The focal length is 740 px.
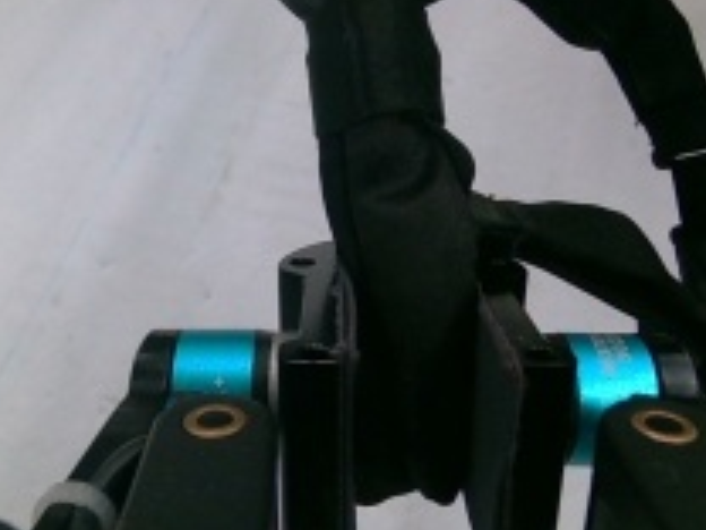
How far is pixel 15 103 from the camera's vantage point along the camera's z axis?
0.912 feet

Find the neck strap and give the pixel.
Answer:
(690,185)

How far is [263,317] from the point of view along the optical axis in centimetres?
24.7

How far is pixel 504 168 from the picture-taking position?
0.972 feet

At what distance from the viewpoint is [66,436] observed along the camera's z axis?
0.713ft

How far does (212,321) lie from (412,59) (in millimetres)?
178

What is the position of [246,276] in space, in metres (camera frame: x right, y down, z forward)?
(-0.037, 0.004, 0.254)

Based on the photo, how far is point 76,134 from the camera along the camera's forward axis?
0.275 m

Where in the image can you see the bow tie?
(405, 358)

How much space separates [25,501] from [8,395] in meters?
0.033

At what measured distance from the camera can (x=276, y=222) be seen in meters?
0.267

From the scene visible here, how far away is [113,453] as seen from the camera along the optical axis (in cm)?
7.3

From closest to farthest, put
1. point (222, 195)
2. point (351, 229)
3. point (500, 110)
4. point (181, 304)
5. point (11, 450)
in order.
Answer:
point (351, 229) → point (11, 450) → point (181, 304) → point (222, 195) → point (500, 110)

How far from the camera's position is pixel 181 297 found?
247mm

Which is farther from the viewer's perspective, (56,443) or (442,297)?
(56,443)

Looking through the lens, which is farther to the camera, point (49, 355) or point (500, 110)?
point (500, 110)

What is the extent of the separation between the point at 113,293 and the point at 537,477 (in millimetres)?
195

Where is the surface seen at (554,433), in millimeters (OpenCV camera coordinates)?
(20, 17, 74)

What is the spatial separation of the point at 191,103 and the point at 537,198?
14.1cm
